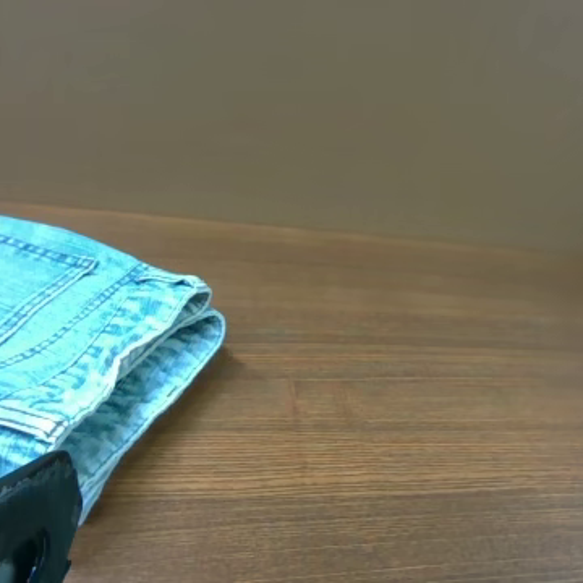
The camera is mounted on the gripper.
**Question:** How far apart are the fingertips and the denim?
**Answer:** 295 mm from the fingertips.

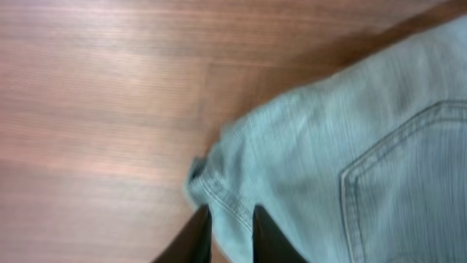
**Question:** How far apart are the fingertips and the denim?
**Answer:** 111 mm from the fingertips.

